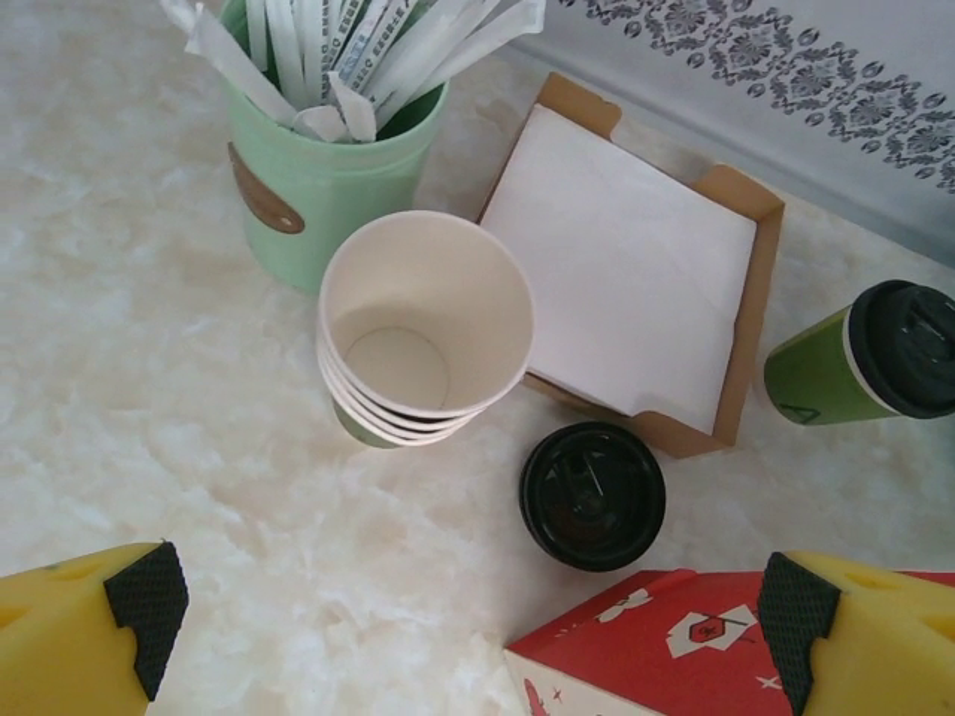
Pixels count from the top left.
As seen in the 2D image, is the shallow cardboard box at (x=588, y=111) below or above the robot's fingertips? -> above
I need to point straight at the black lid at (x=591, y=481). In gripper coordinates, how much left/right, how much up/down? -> 0.08 m to the right and 0.16 m down
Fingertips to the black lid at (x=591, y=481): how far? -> 0.29 m
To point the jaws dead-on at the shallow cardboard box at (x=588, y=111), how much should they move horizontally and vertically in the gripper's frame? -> 0.09 m to the right and 0.05 m up
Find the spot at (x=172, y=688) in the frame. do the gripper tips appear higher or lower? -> higher
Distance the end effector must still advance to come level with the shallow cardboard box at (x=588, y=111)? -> 0.41 m
